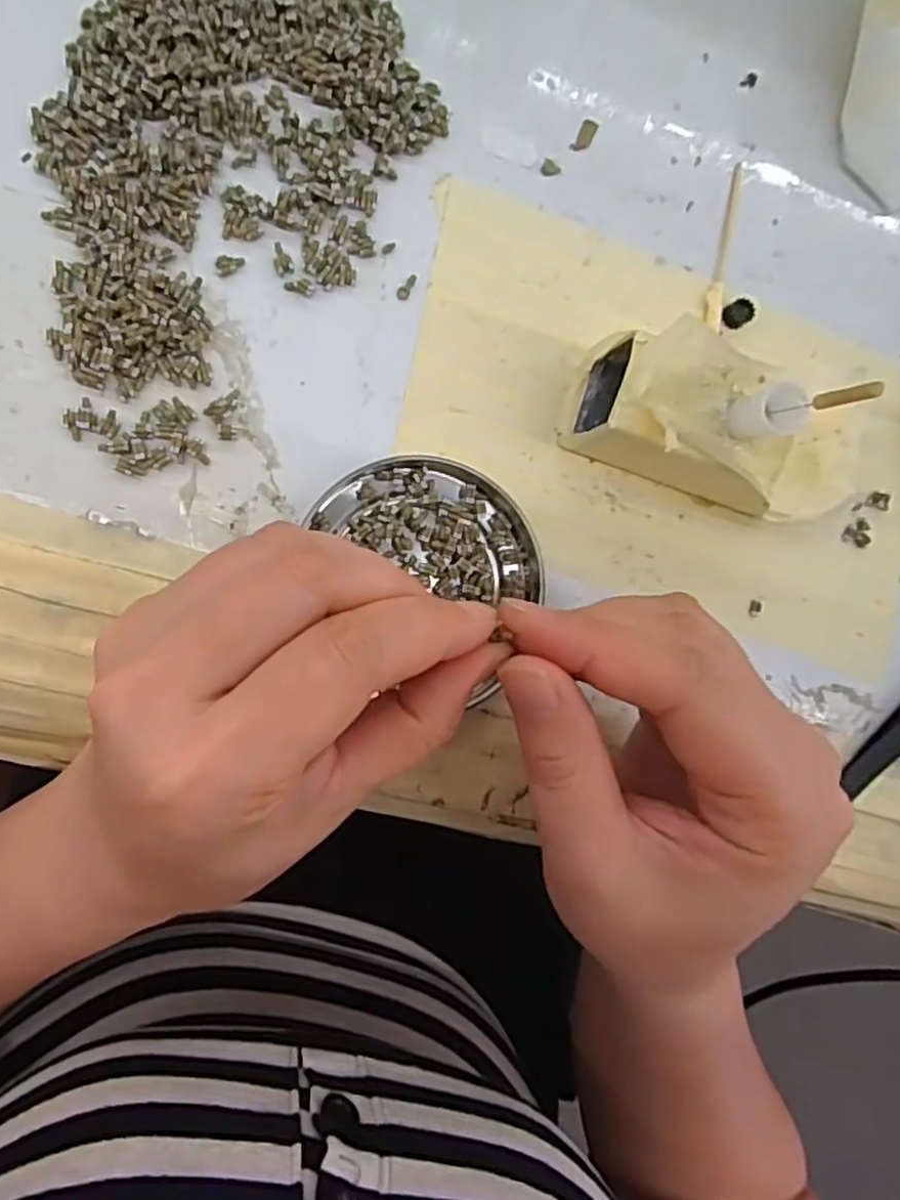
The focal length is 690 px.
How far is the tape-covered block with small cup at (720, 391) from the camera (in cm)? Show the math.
Endpoints: (580, 370), (856, 464)
True size ≈ 8.8 cm
Apparent size = √((856 - 580)² + (464 - 370)²) = 292 px
Depth = focal length × true size / apparent size = 690 × 8.8 / 292 = 20.8 cm
